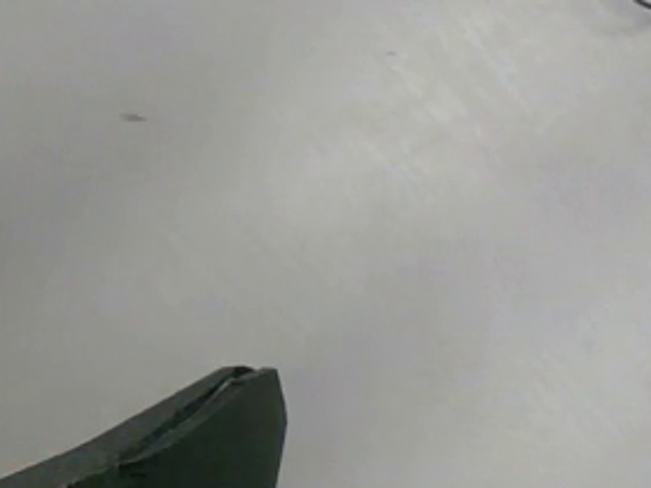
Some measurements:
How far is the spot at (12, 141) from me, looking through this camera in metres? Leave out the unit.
0.356
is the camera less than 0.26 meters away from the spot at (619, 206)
no
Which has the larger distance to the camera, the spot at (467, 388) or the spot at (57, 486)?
spot at (467, 388)
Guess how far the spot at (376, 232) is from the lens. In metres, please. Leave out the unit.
0.365
